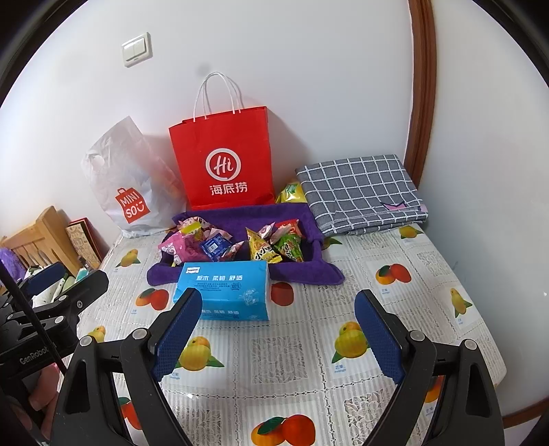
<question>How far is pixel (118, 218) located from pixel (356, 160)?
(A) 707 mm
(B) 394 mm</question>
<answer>(A) 707 mm</answer>
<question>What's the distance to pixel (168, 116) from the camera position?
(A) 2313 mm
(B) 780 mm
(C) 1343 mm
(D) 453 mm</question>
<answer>(D) 453 mm</answer>
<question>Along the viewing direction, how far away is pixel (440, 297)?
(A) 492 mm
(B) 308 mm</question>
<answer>(B) 308 mm</answer>
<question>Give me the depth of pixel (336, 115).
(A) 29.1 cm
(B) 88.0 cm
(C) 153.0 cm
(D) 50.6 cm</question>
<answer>(D) 50.6 cm</answer>
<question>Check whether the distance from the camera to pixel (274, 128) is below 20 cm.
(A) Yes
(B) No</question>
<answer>(B) No</answer>
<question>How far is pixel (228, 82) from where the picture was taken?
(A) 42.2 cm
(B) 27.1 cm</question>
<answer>(A) 42.2 cm</answer>
